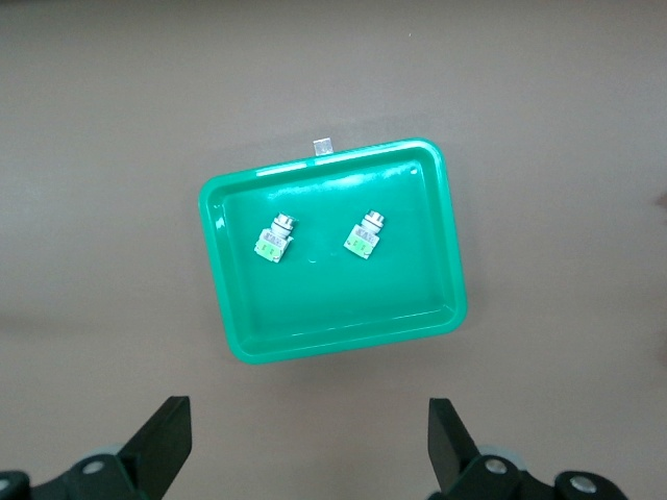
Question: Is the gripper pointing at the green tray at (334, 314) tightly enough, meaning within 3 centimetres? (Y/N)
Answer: N.

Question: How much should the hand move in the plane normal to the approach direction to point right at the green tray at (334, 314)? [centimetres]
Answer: You'd move 0.6 centimetres right and 5.9 centimetres down.

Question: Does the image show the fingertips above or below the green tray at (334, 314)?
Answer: In the image, the fingertips are below the green tray at (334, 314).

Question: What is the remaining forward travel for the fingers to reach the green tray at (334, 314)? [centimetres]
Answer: Still 41.2 centimetres.

